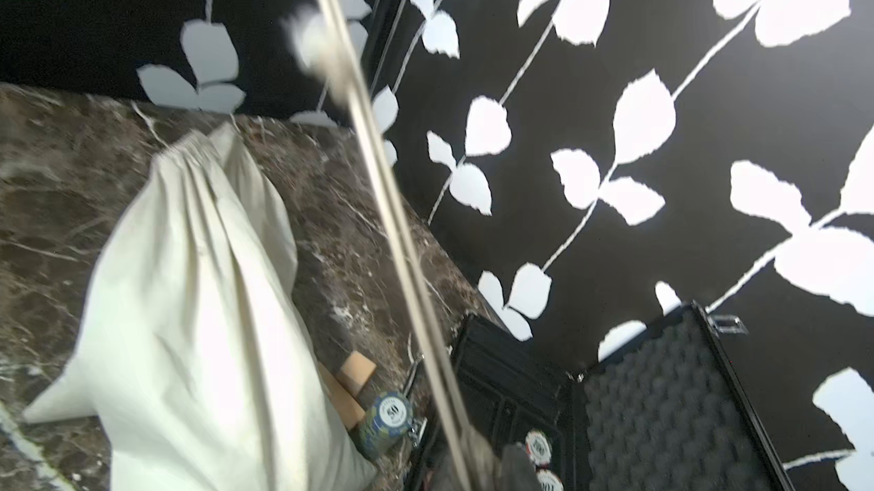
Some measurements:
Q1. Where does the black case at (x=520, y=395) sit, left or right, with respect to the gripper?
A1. Right

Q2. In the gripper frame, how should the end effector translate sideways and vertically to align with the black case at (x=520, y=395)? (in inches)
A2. Right: 2.2 in, then down: 11.5 in

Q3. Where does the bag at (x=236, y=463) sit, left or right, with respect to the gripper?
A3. Left

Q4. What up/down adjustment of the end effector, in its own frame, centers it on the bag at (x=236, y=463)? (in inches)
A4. Down: 4.5 in

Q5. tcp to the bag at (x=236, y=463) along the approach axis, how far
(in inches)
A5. 3.1 in

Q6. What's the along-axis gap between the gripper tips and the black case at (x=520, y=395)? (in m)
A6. 0.306 m

